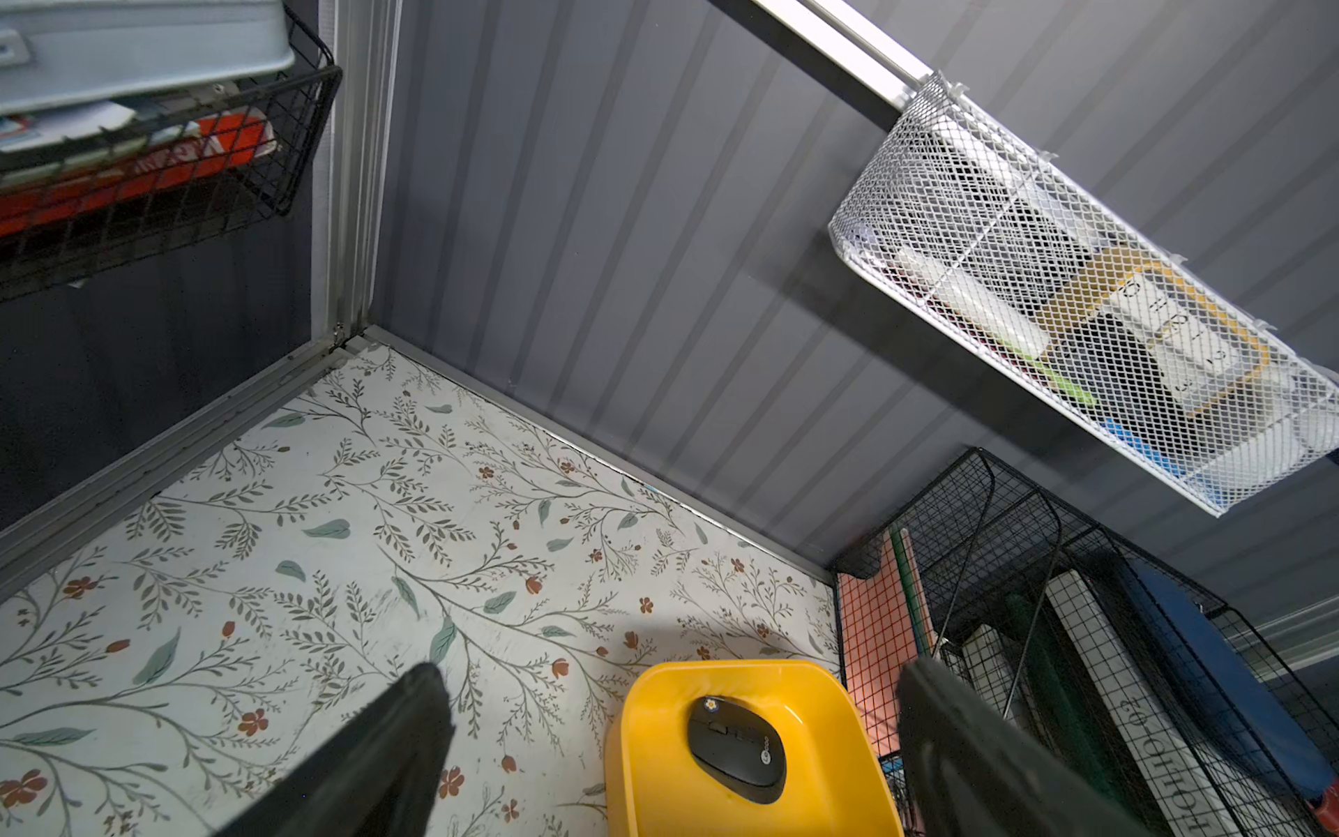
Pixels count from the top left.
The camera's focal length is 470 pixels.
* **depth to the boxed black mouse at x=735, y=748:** 40 centimeters.
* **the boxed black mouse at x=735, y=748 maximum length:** 9 centimeters.
